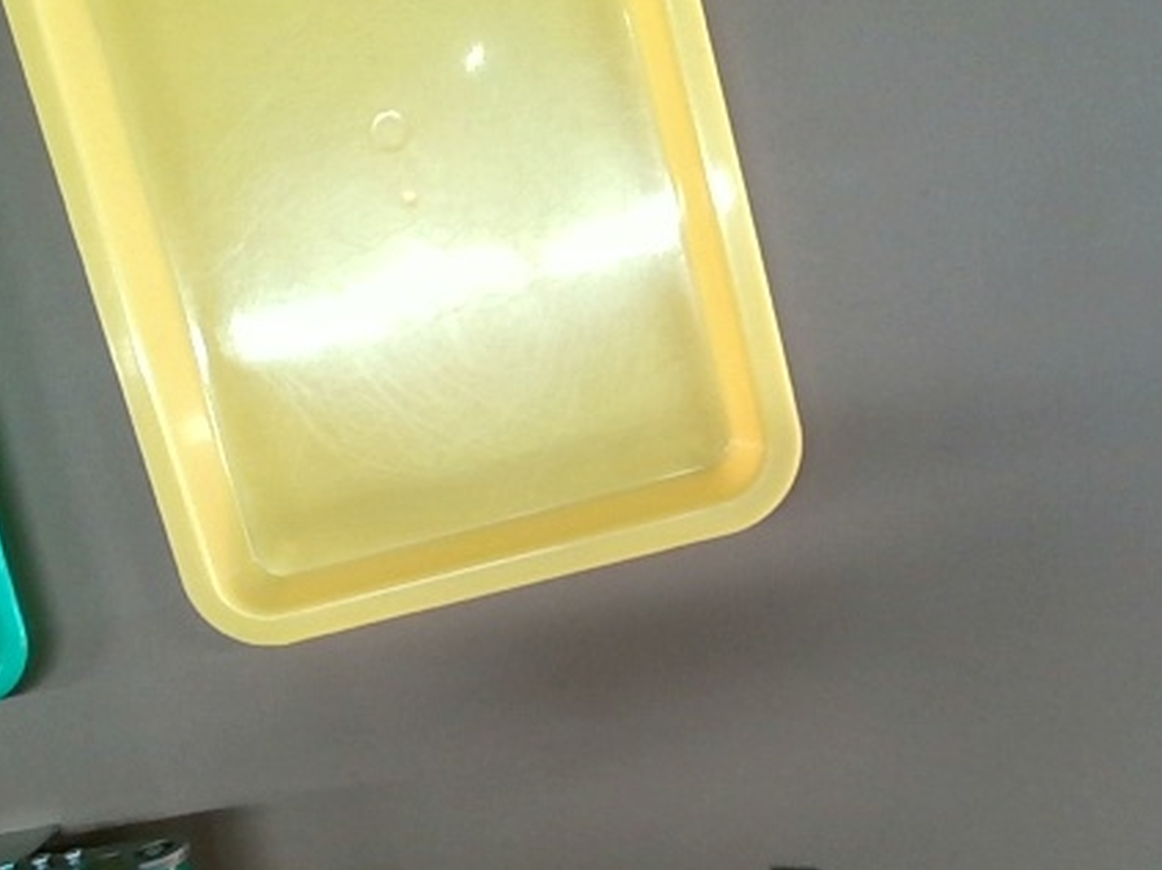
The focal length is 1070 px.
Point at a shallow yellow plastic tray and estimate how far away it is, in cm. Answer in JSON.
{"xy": [380, 105], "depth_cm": 44.4}
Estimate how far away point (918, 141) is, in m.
0.440
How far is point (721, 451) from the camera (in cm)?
45.9
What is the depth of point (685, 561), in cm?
46.8
